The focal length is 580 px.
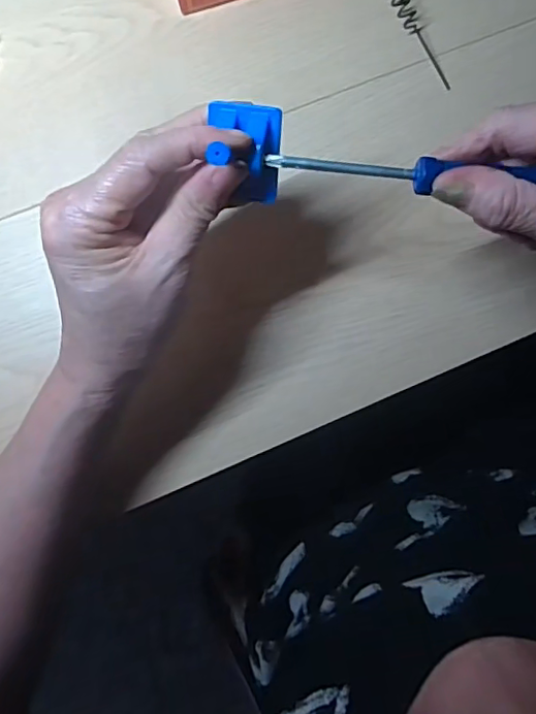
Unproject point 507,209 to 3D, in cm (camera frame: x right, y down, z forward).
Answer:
(10.3, -6.4, 23.7)

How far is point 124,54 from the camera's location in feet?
1.198

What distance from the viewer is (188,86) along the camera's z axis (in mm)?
366

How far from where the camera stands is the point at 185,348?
0.362 meters

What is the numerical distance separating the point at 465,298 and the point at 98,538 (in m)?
0.937

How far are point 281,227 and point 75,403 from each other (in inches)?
6.32

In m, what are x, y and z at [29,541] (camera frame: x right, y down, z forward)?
(-0.113, 0.086, 0.301)

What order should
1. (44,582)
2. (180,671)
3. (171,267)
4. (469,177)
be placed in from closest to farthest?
(469,177), (171,267), (44,582), (180,671)

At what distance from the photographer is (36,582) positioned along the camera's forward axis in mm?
315

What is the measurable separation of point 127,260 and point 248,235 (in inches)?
4.44

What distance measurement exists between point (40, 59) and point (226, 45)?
0.120 meters

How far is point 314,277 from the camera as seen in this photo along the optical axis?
366 millimetres

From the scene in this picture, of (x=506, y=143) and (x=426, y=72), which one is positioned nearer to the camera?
(x=506, y=143)

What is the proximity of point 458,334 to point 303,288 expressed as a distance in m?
0.102

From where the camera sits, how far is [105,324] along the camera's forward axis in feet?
0.879

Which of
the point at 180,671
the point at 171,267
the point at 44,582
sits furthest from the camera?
the point at 180,671

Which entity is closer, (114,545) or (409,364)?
(409,364)

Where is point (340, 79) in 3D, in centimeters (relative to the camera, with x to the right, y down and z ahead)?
(4.8, -18.3, 36.2)

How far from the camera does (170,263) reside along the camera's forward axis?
0.863 feet

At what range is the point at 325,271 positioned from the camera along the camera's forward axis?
366 millimetres

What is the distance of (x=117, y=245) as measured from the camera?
0.845ft

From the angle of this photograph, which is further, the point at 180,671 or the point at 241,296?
the point at 180,671

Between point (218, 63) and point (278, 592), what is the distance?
1.326ft
